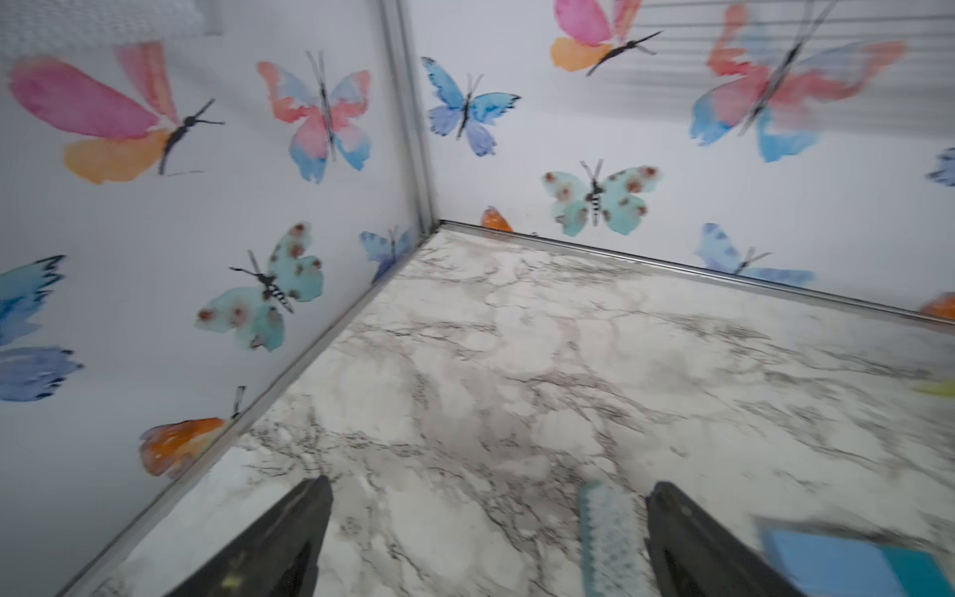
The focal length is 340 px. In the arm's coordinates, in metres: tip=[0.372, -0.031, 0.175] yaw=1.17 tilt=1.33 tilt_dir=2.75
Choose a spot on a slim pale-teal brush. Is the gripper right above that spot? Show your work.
Slim pale-teal brush: at (610, 538)
Where the gripper would land: below the image
Offset right in the image ≈ 0.082 m
Offset up in the image ≈ 0.036 m
Image right, in the arm's axes = (cos(yaw), sin(yaw)) = (cos(1.17), sin(1.17)) = (0.390, 0.921)
Image up, in the arm's axes = (-sin(yaw), cos(yaw)) = (-0.921, 0.390)
Move = offset right × image right + offset up × image up = 0.082 × (0.390, 0.921) + 0.036 × (-0.921, 0.390) = (-0.001, 0.090) m
New position = tip + move = (0.372, -0.031) + (-0.001, 0.090) = (0.371, 0.059) m
Length of the move = √((-0.001)² + 0.090²) = 0.090 m
Lined up (within 0.02 m)? 0.090 ≥ 0.02, so no
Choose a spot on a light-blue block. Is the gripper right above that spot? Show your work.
Light-blue block: at (827, 563)
Where the gripper would land: below the image
Offset right in the image ≈ 0.211 m
Offset up in the image ≈ 0.021 m
Image right, in the arm's axes = (cos(yaw), sin(yaw)) = (cos(1.17), sin(1.17)) = (0.390, 0.921)
Image up, in the arm's axes = (-sin(yaw), cos(yaw)) = (-0.921, 0.390)
Move = offset right × image right + offset up × image up = 0.211 × (0.390, 0.921) + 0.021 × (-0.921, 0.390) = (0.063, 0.203) m
New position = tip + move = (0.372, -0.031) + (0.063, 0.203) = (0.435, 0.172) m
Length of the move = √(0.063² + 0.203²) = 0.213 m
Lined up (within 0.02 m)? 0.213 ≥ 0.02, so no
